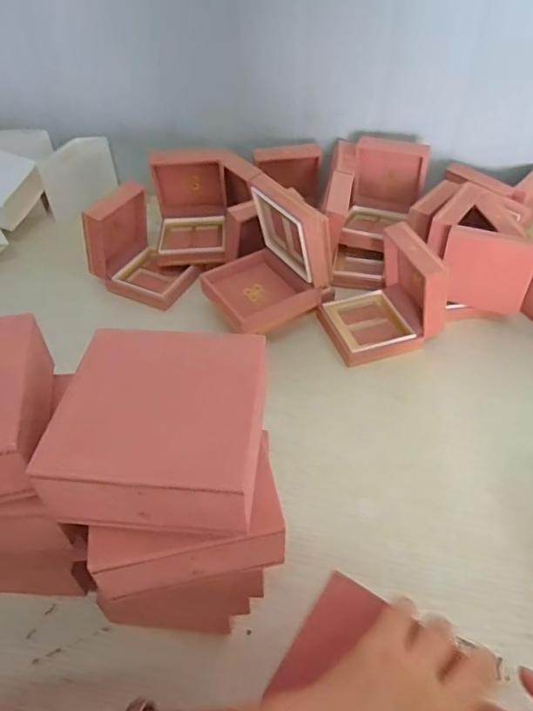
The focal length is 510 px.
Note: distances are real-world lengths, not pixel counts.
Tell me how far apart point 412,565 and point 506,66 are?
0.578 m

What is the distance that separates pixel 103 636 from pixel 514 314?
508 millimetres

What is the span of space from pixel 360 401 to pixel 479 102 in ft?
1.370

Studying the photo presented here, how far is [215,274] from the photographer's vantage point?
21.42 inches

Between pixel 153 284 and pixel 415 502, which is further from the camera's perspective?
pixel 153 284

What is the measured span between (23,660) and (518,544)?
38.2 cm

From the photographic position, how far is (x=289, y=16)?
61.2 cm

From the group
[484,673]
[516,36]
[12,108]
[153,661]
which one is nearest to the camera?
[484,673]

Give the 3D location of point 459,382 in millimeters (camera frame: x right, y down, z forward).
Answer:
(203, 29, 536)

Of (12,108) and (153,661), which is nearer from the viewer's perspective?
(153,661)

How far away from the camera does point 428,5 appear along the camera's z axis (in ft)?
1.904

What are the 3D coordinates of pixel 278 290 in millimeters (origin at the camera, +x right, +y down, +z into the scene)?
(13, -69, 543)

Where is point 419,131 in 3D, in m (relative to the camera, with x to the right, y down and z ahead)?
(0.201, -0.294, 0.668)

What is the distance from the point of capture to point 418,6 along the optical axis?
0.583 meters

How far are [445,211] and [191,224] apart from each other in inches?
12.43

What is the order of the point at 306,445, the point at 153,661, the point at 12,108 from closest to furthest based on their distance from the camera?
the point at 153,661 → the point at 306,445 → the point at 12,108

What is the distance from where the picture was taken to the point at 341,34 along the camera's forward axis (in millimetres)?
620

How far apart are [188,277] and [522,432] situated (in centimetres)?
41.0

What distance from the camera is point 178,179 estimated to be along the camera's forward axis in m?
0.648

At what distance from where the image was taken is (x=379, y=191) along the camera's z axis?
2.264 ft

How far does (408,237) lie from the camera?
1.748 ft

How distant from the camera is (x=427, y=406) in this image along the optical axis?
521 millimetres

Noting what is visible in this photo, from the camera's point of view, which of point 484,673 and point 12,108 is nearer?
point 484,673
